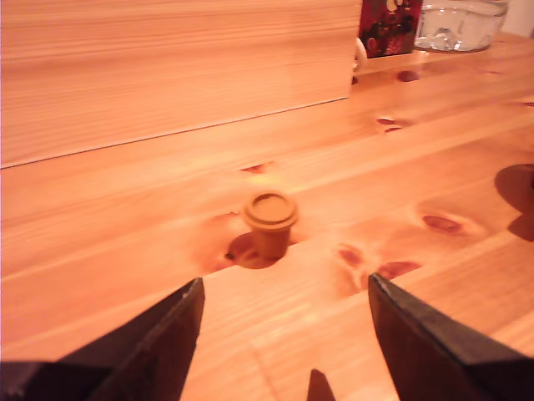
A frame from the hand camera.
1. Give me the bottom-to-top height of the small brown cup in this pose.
0.031 meters
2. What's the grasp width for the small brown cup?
0.025 meters
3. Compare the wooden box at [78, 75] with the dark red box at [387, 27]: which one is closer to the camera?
The wooden box
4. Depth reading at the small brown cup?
0.194 meters
